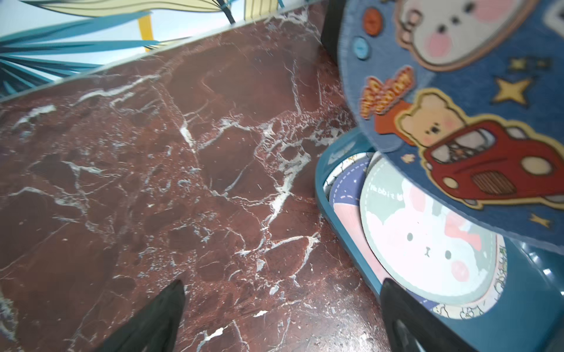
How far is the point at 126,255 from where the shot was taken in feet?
0.79

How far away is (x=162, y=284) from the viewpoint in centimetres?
23.3

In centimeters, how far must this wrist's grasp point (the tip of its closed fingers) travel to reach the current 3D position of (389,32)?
12.9

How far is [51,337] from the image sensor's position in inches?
8.32

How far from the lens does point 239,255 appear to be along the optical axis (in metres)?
0.25

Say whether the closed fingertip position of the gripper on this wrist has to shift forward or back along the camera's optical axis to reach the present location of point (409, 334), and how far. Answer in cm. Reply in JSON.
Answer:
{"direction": "back", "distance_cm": 1.7}

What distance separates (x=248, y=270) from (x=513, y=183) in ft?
0.78

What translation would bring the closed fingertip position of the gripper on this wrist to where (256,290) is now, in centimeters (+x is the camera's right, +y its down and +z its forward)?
(-3.0, 8.1, 14.3)

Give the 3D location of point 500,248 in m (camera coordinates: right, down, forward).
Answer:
(0.297, 0.093, 0.267)

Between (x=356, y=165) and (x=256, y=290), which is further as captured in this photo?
(x=356, y=165)

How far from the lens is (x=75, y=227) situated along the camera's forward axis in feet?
0.80

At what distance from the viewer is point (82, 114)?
0.29 meters

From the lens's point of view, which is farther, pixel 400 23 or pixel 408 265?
pixel 408 265

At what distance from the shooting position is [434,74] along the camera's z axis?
0.307 ft

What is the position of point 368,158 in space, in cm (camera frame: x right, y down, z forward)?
(12.4, -2.2, 28.3)

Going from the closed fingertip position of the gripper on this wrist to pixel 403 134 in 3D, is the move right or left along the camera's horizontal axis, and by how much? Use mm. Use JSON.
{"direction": "right", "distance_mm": 73}

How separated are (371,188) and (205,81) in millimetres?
295

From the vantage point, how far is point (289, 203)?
272 millimetres

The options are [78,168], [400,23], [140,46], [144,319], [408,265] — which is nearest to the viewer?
[144,319]

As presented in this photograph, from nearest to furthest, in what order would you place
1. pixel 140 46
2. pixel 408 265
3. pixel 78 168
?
pixel 408 265 → pixel 78 168 → pixel 140 46

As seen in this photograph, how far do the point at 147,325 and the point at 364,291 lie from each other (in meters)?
0.25

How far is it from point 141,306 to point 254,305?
0.13 metres

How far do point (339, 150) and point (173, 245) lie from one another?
23.3cm

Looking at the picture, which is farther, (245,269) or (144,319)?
(245,269)

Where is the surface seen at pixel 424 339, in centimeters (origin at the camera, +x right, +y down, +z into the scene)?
(4.8, 5.2, 6.6)

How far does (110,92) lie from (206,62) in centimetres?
15.1

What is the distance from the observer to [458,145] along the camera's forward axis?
0.327 feet
